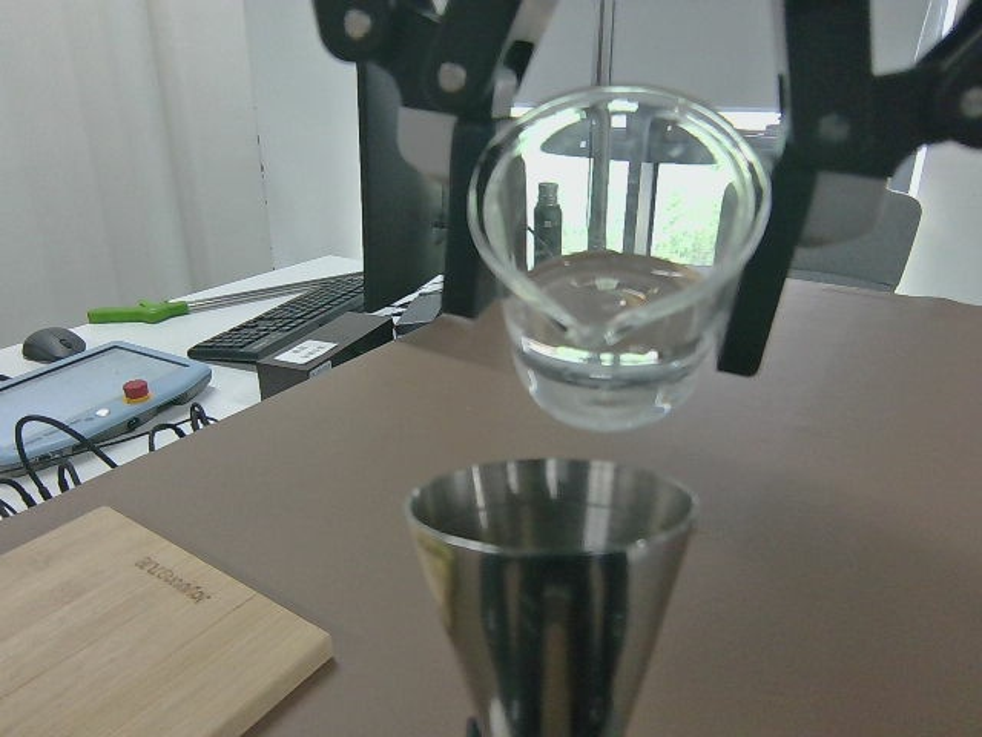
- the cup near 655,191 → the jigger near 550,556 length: 7.2 cm
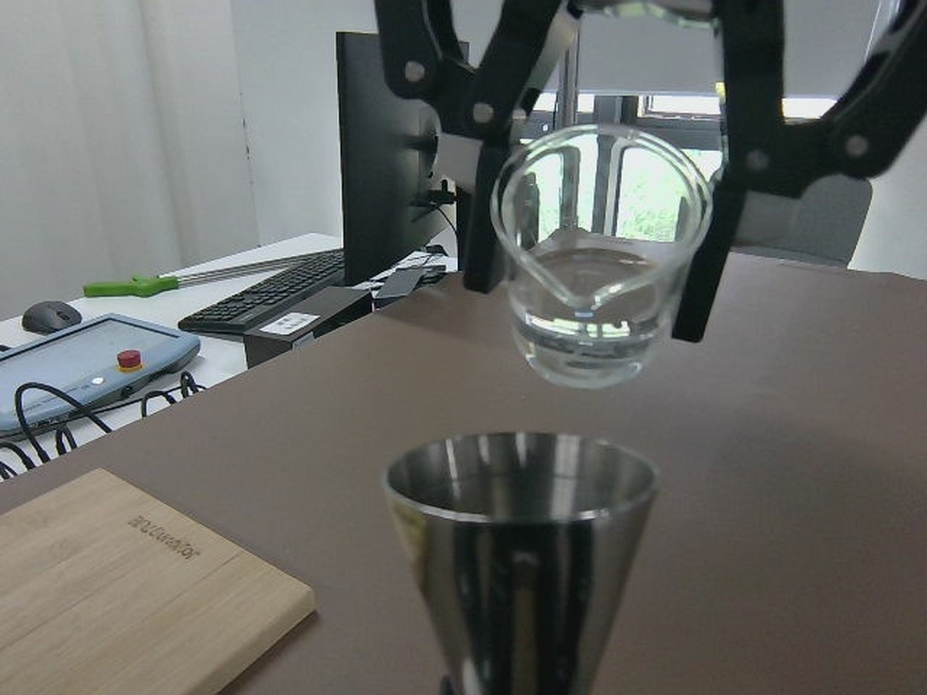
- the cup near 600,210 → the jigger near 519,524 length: 8.3 cm
